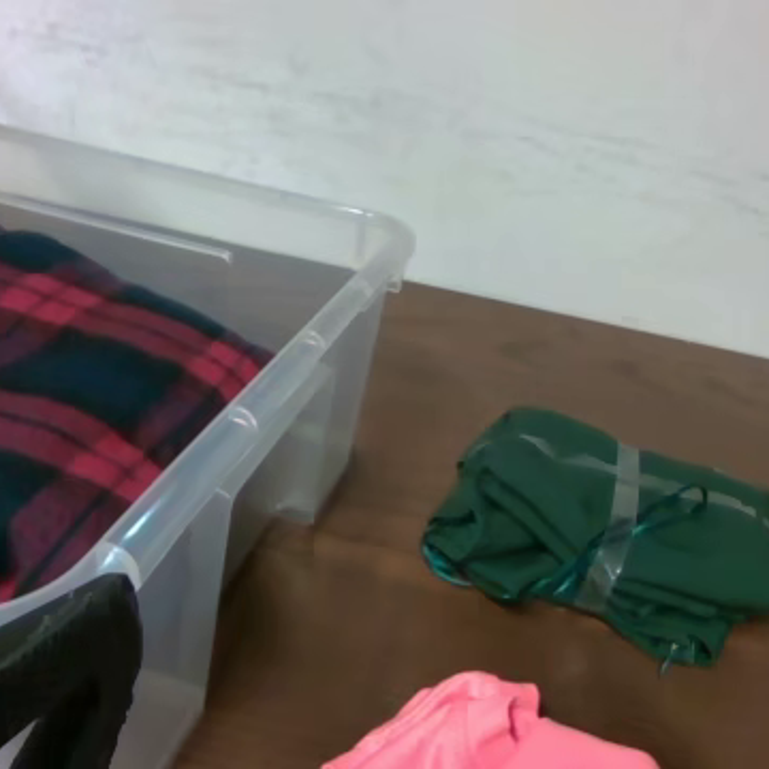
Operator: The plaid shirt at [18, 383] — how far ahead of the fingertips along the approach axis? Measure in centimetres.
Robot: Around 14.2 cm
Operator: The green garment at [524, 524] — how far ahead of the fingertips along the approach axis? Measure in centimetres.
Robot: Around 18.8 cm
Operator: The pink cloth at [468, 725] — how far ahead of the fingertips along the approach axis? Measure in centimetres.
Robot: Around 9.2 cm
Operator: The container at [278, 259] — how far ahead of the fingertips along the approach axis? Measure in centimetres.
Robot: Around 27.7 cm
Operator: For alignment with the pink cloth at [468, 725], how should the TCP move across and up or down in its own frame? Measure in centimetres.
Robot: Left by 0.4 cm and down by 13.0 cm
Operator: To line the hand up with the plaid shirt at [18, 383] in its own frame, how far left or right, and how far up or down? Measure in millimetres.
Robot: Left by 160 mm and down by 28 mm
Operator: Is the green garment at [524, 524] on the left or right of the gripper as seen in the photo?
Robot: Right
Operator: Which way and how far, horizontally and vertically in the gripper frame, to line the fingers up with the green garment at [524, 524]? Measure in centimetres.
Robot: Right by 2.0 cm and down by 11.9 cm
